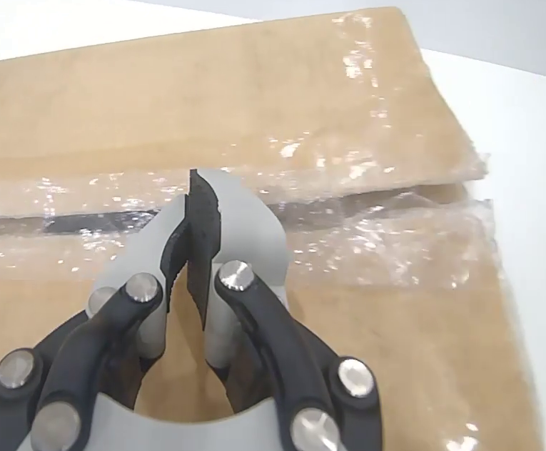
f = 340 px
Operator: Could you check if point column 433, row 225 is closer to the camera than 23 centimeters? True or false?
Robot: true
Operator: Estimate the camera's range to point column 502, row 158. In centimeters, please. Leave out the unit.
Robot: 35.4
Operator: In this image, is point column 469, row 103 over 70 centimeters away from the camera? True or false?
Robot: false
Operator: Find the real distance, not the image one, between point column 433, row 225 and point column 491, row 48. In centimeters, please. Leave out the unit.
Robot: 146.0
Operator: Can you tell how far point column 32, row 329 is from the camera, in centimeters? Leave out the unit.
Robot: 11.3
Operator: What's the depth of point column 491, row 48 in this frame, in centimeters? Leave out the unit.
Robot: 127.0
